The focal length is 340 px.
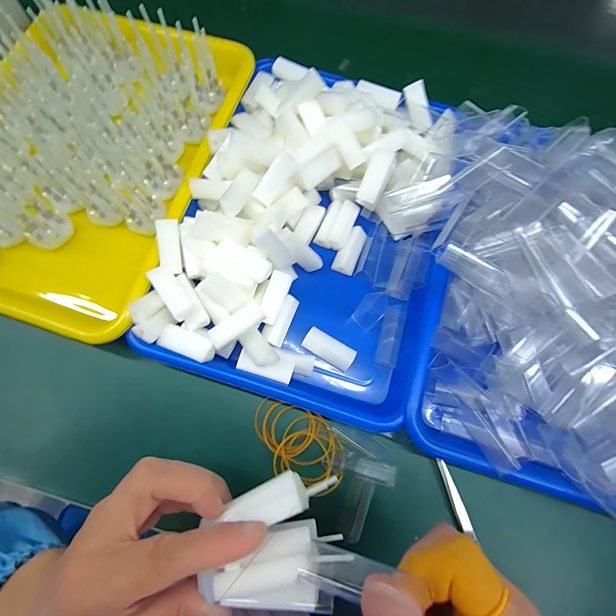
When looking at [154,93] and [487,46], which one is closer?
[154,93]

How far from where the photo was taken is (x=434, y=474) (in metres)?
0.277

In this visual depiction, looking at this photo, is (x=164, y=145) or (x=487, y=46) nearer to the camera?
(x=164, y=145)

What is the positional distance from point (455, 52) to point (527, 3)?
0.253 m

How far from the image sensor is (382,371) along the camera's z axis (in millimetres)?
300

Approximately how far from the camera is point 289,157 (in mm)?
279

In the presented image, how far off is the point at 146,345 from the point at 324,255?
0.174 metres

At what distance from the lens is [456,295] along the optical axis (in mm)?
290

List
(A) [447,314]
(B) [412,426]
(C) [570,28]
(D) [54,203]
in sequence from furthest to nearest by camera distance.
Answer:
(C) [570,28] > (D) [54,203] > (A) [447,314] > (B) [412,426]

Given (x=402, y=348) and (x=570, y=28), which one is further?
(x=570, y=28)

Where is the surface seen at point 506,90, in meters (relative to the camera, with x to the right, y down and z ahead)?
(0.791, -0.869, 1.359)

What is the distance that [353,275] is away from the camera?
0.322 m

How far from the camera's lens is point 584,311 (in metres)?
0.246

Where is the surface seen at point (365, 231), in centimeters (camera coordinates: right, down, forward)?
(5.5, -7.4, 32.7)

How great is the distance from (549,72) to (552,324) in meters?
1.512

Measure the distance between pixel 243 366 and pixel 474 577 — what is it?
0.195m

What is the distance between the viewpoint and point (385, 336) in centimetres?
30.6

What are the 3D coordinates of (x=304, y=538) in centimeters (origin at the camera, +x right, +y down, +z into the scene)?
(-0.1, 11.0, 16.2)

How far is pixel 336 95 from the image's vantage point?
1.011 ft

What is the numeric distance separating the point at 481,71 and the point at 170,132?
151.0 cm

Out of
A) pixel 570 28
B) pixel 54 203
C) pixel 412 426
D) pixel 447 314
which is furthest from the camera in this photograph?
pixel 570 28

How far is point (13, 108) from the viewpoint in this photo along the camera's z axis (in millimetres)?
325

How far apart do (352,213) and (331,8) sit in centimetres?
130.5
